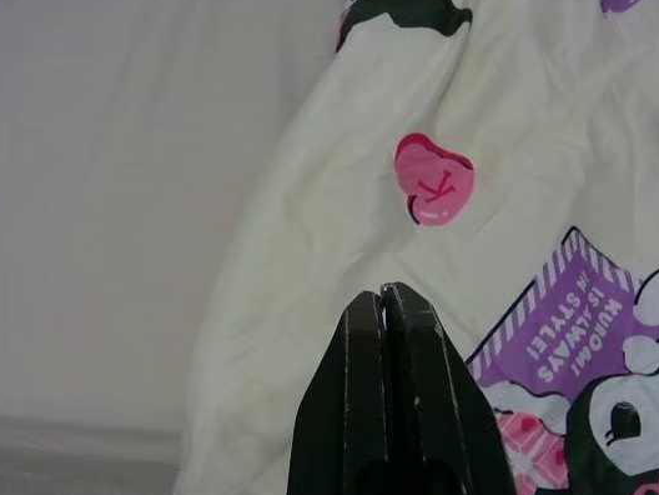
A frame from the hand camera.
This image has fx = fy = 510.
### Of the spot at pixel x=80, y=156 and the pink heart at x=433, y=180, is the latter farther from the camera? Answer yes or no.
no

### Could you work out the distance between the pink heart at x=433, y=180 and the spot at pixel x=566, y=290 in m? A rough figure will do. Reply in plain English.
Between the pink heart at x=433, y=180 and the spot at pixel x=566, y=290, the distance is 0.12 metres.

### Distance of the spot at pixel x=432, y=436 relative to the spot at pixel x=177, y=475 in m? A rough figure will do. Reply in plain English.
The spot at pixel x=177, y=475 and the spot at pixel x=432, y=436 are 0.31 metres apart.

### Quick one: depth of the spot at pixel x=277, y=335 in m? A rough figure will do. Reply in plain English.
The spot at pixel x=277, y=335 sits 0.32 metres from the camera.

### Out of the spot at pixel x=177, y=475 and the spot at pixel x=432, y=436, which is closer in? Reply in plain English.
In this photo, of the spot at pixel x=177, y=475 and the spot at pixel x=432, y=436, the one closer to the camera is the spot at pixel x=432, y=436.

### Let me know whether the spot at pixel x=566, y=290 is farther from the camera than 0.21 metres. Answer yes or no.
yes

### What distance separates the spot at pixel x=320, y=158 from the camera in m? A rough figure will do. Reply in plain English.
The spot at pixel x=320, y=158 sits 0.35 metres from the camera.

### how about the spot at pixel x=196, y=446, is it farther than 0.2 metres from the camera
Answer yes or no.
yes

